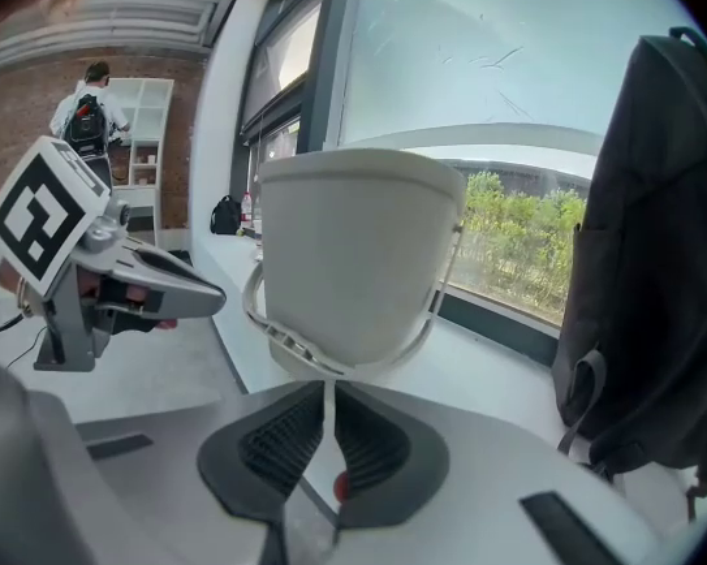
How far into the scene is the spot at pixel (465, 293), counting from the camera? Looks like 15.2 in.
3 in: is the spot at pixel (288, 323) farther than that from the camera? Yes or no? Yes
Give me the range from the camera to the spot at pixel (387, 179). It's roughly 3.8 in from the lens.
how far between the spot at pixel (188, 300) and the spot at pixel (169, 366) 27.7 in
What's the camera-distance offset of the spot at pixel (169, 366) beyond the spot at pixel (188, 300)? The spot at pixel (169, 366) sits 14.7 in further back.
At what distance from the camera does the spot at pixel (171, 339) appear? I'd estimate 23.7 in.
